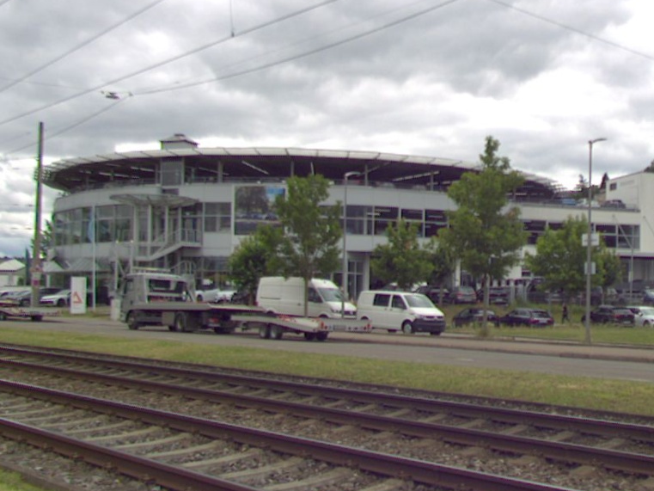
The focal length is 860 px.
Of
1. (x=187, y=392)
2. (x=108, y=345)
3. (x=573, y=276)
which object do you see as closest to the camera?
(x=187, y=392)

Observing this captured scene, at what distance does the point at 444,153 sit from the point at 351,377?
61.8 metres

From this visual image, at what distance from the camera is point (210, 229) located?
72.1 metres

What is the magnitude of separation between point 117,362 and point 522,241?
18.2m

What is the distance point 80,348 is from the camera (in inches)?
815

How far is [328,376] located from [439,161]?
62.9 meters

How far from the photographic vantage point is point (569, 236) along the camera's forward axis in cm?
5097

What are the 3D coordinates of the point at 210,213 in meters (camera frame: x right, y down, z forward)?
(-9.90, -2.70, 77.54)

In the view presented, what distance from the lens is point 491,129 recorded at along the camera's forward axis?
32.3 meters

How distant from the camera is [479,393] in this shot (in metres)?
11.1

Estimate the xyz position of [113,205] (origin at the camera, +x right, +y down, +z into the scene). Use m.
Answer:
(-17.91, -3.21, 76.90)

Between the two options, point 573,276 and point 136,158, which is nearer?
point 573,276

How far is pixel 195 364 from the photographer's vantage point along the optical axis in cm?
1565

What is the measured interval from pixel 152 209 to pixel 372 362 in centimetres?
6213

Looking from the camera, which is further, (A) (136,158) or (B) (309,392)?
(A) (136,158)

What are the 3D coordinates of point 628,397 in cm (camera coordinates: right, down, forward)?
(360, 177, 981)

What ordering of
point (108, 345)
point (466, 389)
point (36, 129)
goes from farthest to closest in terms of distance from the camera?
1. point (36, 129)
2. point (108, 345)
3. point (466, 389)

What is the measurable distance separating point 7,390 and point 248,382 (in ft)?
11.2

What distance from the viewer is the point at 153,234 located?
74.2 metres

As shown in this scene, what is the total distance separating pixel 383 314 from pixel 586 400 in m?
29.4

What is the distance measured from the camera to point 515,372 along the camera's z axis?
39.7ft

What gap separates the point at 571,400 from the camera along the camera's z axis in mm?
10008

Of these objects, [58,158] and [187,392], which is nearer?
[187,392]
